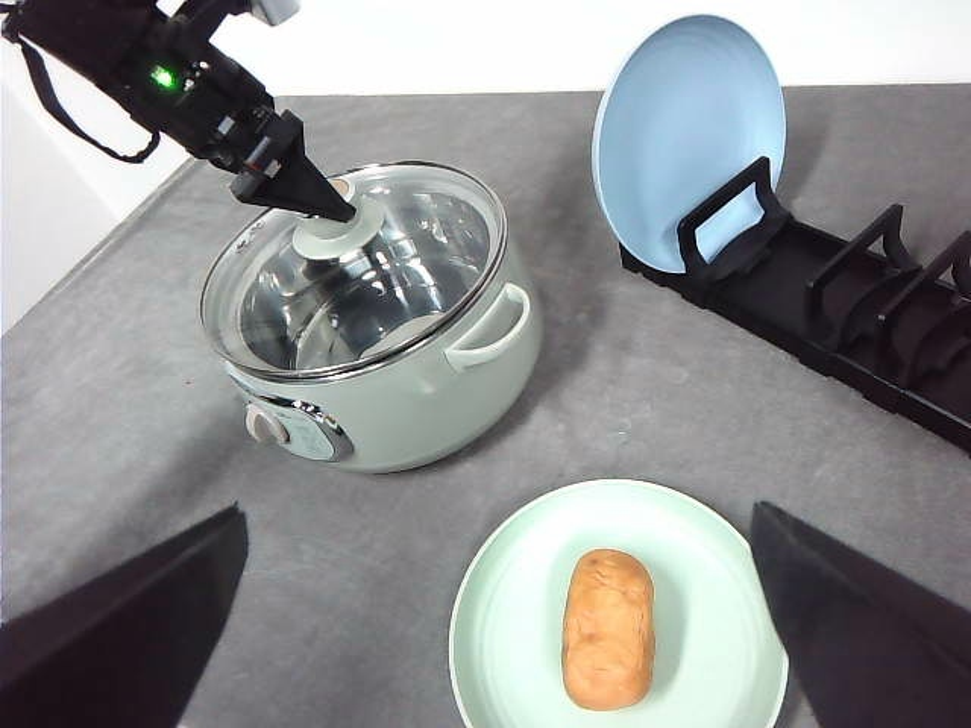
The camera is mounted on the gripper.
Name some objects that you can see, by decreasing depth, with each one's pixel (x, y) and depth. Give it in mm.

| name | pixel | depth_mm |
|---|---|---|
| light green electric pot | [393, 340] | 625 |
| light blue plate | [698, 100] | 568 |
| black dish rack | [862, 313] | 513 |
| light green plate | [721, 662] | 401 |
| brown bread roll | [609, 639] | 384 |

